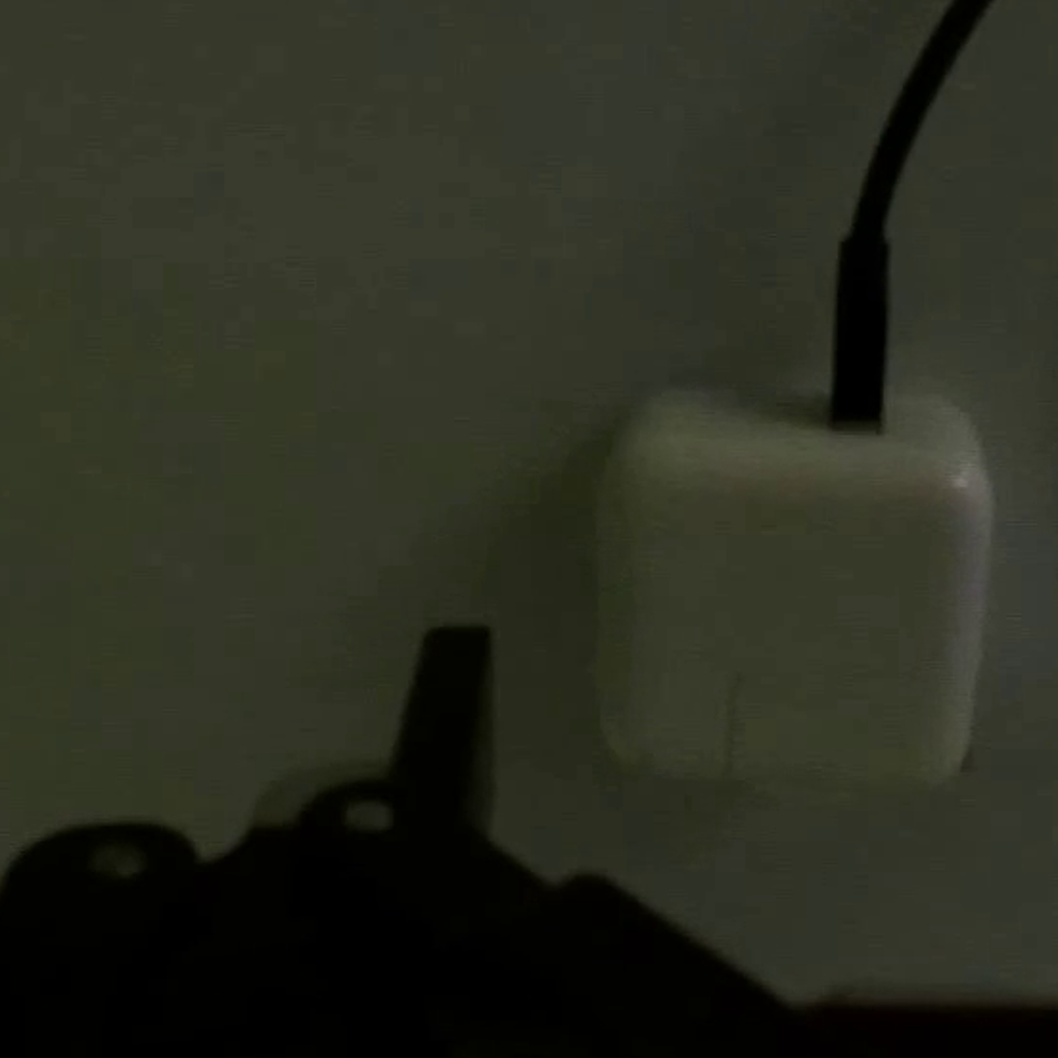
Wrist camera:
the white charger block at pixel [794, 595] measured width: 44 millimetres
